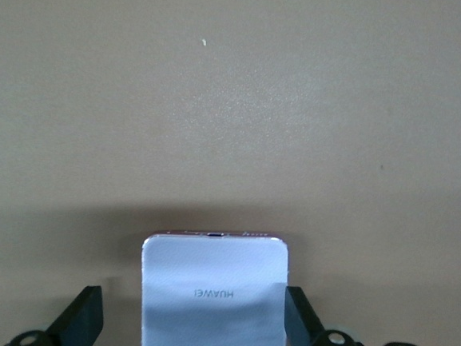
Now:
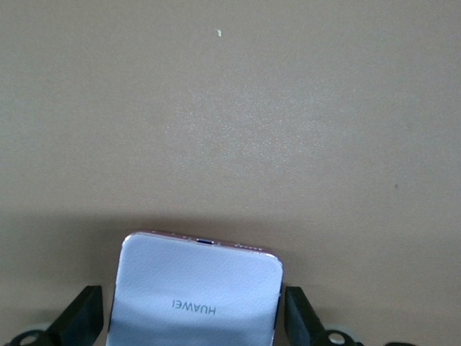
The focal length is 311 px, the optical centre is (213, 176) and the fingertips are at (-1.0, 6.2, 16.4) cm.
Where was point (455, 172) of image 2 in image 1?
[434, 148]
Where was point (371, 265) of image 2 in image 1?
[365, 240]
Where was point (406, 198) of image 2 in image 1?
[391, 177]
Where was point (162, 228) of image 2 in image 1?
[175, 226]
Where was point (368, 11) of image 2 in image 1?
[342, 5]
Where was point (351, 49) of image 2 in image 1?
[329, 44]
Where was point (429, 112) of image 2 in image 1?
[406, 94]
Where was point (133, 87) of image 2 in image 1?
[130, 102]
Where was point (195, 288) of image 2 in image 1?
[212, 277]
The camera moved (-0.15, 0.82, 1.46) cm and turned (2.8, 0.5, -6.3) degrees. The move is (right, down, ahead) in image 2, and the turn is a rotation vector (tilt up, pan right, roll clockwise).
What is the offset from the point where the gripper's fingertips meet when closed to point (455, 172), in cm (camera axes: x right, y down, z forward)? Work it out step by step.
Same point in image 1: (434, 148)
Lens distortion: small
With the camera's turn undone = (434, 148) rotated by (-2.8, -0.5, 6.3) degrees = (431, 187)
Disparity in x = 431 - 455 = -24 px
Pixels from centre = 431 - 213 = 218 px
Depth = (focal length * move right - pixels from centre * move ahead) / disparity = (311 * (-0.15) - 218 * 1.46) / (-24) = (-46.65 - 318.28) / (-24) = -364.93 / (-24) = 15.2 cm
Right of the camera ~ 12.0 cm
Down from the camera ~ -0.2 cm
Offset = (right, down, depth) - fingertips = (12.0, -0.2, 15.2) - (-1.0, 6.2, 16.4) = (13.0, -6.4, -1.2) cm
Between the fingers? no
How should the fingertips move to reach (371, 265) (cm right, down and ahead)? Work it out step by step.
Same point in image 1: (365, 240)
Lens distortion: small
With the camera's turn undone = (365, 240) rotated by (-2.8, -0.5, 6.3) degrees = (355, 272)
Disparity in x = 355 - 371 = -16 px
Pixels from centre = 355 - 213 = 142 px
Depth = (focal length * move right - pixels from centre * move ahead) / disparity = (311 * (-0.15) - 142 * 1.46) / (-16) = (-46.65 - 207.32) / (-16) = -253.97 / (-16) = 15.9 cm
Right of the camera = (x - centre x) * depth / focal length = (371 - 213) * 15.9 / 311 = 8.1 cm
Down from the camera = (y - centre y) * depth / focal length = (265 - 176) * 15.9 / 311 = 4.6 cm
Offset = (right, down, depth) - fingertips = (8.1, 4.6, 15.9) - (-1.0, 6.2, 16.4) = (9.1, -1.6, -0.5) cm
Between the fingers? no
